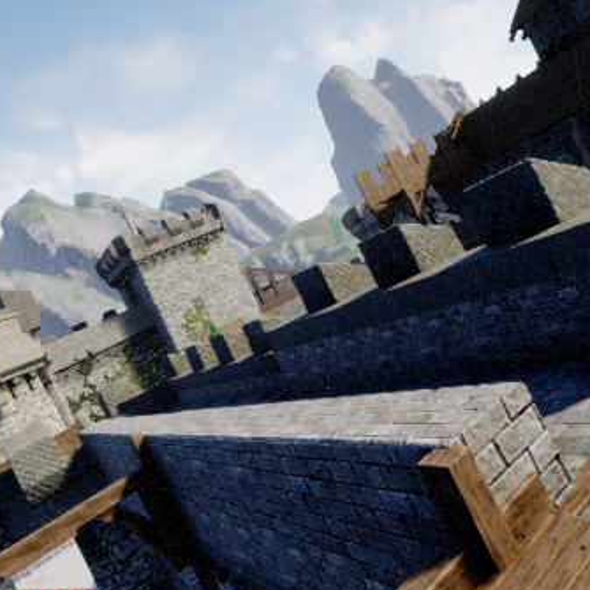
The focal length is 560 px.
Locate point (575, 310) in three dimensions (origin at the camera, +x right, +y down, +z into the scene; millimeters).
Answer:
(3590, 192, 6902)

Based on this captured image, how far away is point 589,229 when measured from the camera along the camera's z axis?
20.6 ft

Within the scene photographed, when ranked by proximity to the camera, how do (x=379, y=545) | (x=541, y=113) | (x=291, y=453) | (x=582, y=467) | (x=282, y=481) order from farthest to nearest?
(x=541, y=113), (x=282, y=481), (x=291, y=453), (x=379, y=545), (x=582, y=467)

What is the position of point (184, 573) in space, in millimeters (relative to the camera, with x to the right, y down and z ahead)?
(-3223, 8318, 18268)

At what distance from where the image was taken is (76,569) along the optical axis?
37.9 ft

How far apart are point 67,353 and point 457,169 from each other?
40337 mm

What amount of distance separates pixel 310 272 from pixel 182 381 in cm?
1204

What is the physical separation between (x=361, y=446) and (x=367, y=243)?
616 cm

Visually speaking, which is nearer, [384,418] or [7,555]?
[384,418]

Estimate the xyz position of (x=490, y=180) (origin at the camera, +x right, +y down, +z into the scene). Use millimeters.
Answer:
(2865, -1678, 7844)

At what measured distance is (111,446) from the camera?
16350 mm

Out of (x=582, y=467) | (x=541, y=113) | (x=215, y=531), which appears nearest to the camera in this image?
(x=582, y=467)

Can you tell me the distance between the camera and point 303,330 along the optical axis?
506 inches

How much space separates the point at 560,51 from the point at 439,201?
10.1 m

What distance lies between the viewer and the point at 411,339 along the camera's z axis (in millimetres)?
9845

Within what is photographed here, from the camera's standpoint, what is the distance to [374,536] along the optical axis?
5.64 metres

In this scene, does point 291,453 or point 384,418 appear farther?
point 291,453

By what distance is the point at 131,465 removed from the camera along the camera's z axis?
15061 millimetres

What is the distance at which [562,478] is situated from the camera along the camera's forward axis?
455 centimetres

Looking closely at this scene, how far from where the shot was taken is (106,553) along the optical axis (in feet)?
68.7

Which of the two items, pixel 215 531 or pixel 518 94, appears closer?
pixel 215 531

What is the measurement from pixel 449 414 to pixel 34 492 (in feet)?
60.3

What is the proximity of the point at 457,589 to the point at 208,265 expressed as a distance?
57101 millimetres
